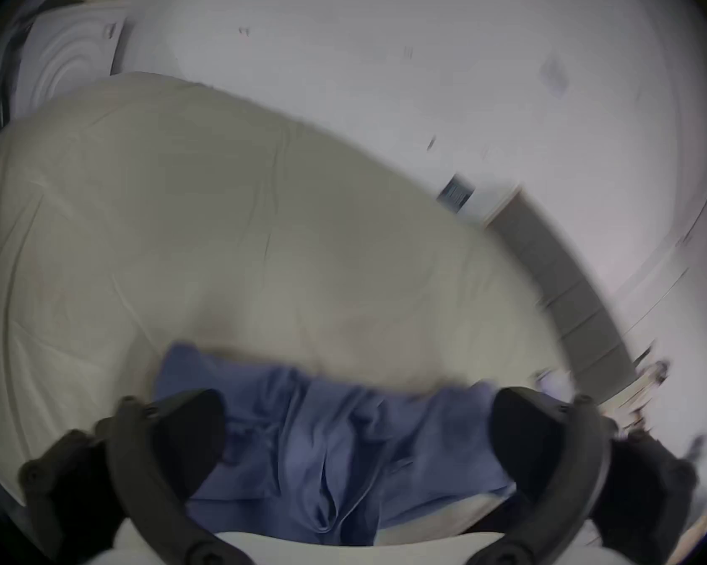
Query: Tell me if the spot at (x=460, y=372) is beyond 800 millimetres from the camera. True or false?
Result: false
Query: Tell me if the spot at (x=287, y=201) is beyond 850 millimetres from the camera. True or false?
Result: false
Query: Tell me if the spot at (x=230, y=210) is beyond 120 millimetres from the camera. True or false?
Result: true
Query: Tell me if the spot at (x=445, y=134) is beyond 2000 millimetres from the camera. True or false?
Result: false
Query: Tell me if the spot at (x=437, y=110) is beyond 600 millimetres from the camera. True or false?
Result: true
Query: Tell me if the spot at (x=450, y=187) is beyond 2000 millimetres from the camera. True or false?
Result: false
Query: How far away does the spot at (x=247, y=341) sit from the point where this was shot? Give it in millimetres.
Result: 210 millimetres
Query: Next, the distance between the spot at (x=437, y=110) and the spot at (x=230, y=210). Give it in millimetres.
Result: 1018 millimetres
